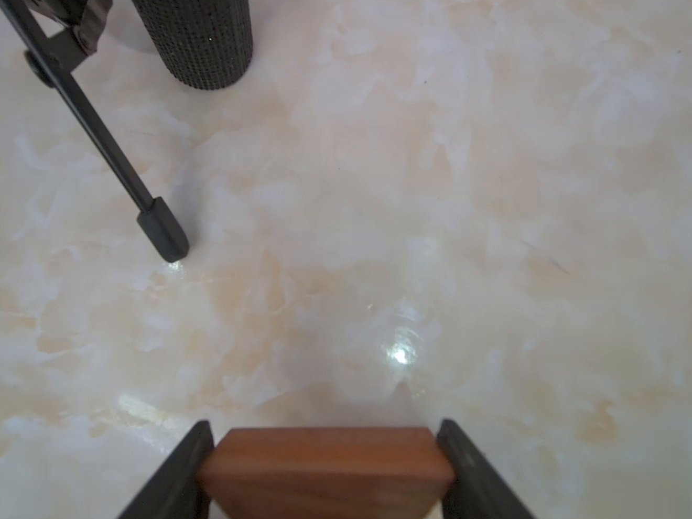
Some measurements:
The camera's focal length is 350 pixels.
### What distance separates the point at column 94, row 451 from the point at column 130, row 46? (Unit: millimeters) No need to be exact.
It's about 160 mm.

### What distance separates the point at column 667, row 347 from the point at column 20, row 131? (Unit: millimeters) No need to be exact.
It's about 275 mm.

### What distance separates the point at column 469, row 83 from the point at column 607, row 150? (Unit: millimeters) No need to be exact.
It's about 62 mm.

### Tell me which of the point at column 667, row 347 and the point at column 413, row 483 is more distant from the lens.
My answer is the point at column 667, row 347.

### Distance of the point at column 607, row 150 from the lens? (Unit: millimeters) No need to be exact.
Roughly 151 mm.

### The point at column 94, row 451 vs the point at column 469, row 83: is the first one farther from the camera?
no

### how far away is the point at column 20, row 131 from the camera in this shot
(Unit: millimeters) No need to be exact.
It's roughly 145 mm from the lens.

